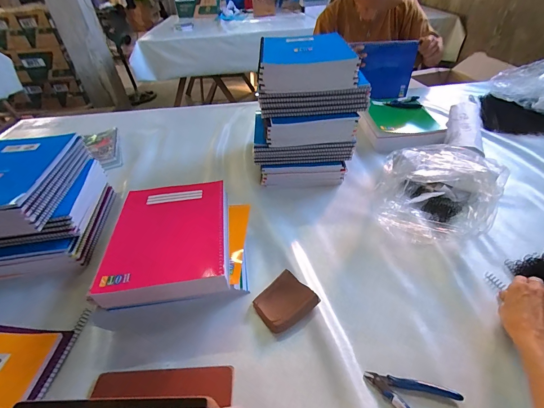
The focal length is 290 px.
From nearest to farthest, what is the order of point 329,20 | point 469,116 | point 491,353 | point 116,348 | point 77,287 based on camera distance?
point 491,353, point 116,348, point 77,287, point 469,116, point 329,20

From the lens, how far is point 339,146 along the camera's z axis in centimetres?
72.1

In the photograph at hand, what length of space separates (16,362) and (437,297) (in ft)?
2.346

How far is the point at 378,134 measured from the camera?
88.7 cm

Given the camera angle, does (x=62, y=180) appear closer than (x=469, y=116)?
Yes

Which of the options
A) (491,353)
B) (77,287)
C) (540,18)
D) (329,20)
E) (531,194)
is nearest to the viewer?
(491,353)

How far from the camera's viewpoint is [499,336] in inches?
17.52

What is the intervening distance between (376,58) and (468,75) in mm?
1104

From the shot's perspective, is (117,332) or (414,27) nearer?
(117,332)

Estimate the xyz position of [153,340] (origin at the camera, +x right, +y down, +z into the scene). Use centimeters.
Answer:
(-20.1, 23.1, 48.8)

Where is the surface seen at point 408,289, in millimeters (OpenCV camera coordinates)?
(250, 156, 524)

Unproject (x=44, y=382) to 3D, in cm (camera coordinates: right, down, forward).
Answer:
(-34.3, 27.0, 43.4)

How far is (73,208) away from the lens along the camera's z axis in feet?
1.862

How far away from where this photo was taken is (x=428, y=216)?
0.651 m

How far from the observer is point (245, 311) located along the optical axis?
51.0 cm

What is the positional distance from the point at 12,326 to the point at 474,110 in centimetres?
129.0

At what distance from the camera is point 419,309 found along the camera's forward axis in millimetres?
493

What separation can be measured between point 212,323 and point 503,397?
0.435 metres

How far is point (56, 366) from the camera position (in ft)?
1.472

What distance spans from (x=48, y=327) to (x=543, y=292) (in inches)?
32.10

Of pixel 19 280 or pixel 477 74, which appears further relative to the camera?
pixel 477 74

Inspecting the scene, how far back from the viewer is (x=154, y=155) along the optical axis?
0.958m

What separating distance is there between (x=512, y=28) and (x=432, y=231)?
227.8 cm
